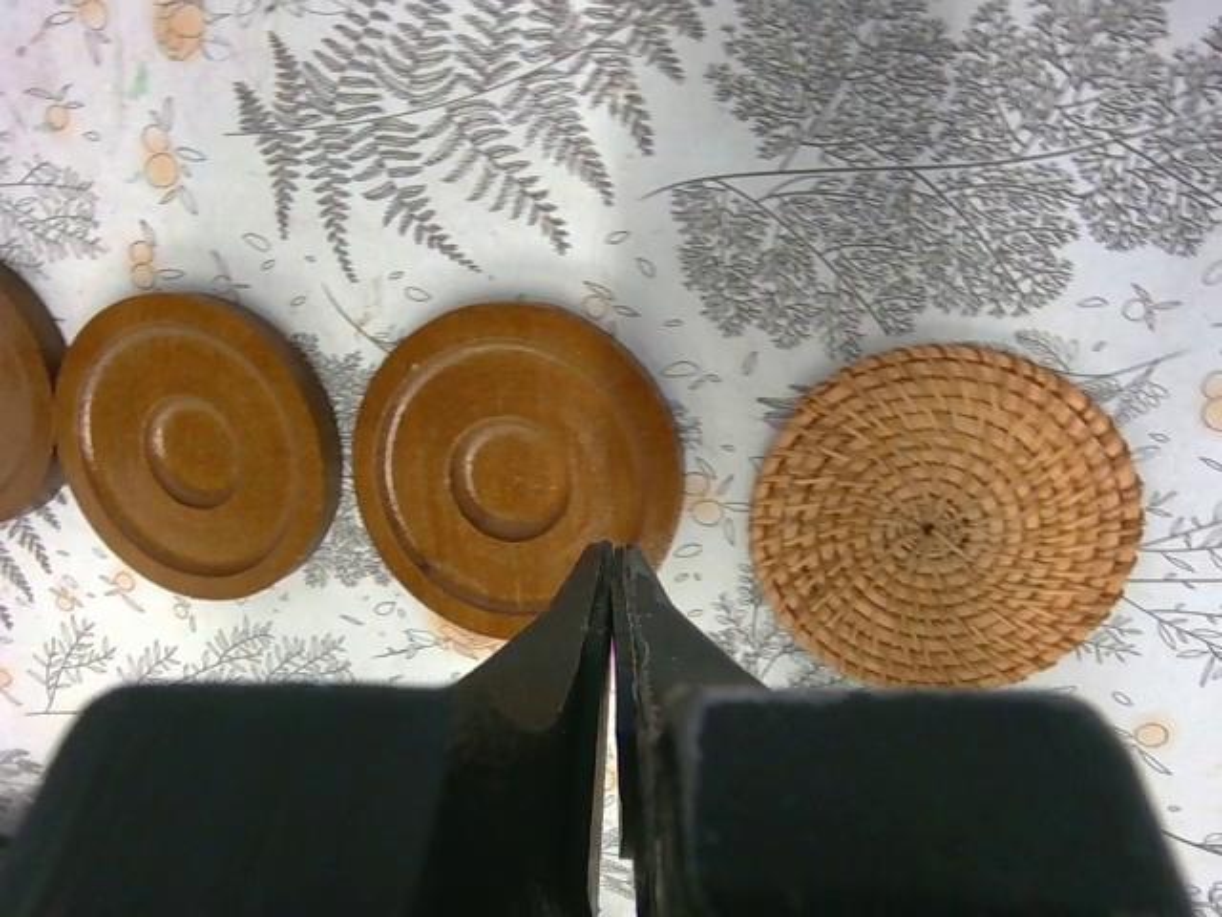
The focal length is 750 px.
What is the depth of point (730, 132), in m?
0.208
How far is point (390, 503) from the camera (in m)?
0.246
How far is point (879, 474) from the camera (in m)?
0.216
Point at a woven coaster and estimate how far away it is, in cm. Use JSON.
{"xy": [948, 507], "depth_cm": 21.4}
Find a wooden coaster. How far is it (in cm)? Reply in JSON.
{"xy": [516, 444], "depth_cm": 23.7}
